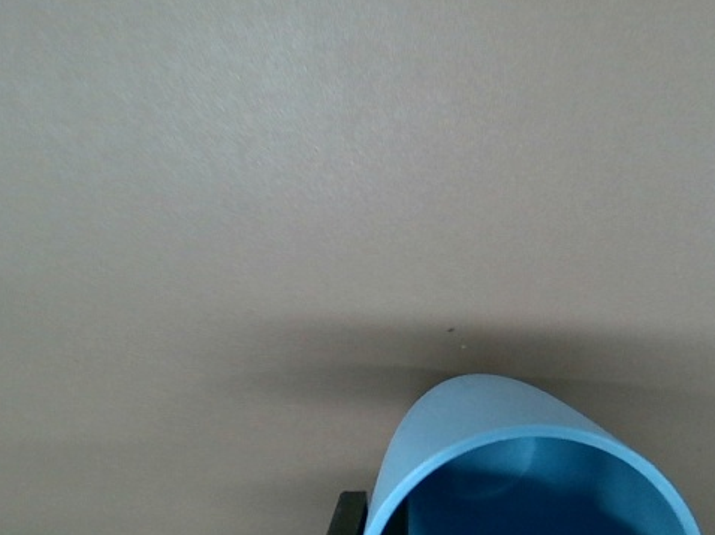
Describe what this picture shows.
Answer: A light blue cup lies on its side at the bottom edge of the view, against a plain greyish-beige surface with soft shadows, with a dark gripper part beside it.
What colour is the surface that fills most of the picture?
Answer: Greyish beige
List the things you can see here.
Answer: Blue cup, black gripper part, plain surface
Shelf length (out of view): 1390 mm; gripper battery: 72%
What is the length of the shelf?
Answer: 1390 mm
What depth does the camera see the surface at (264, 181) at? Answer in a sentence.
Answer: In camera coordinates, the surface at (264, 181) has a depth of 20.9 cm.
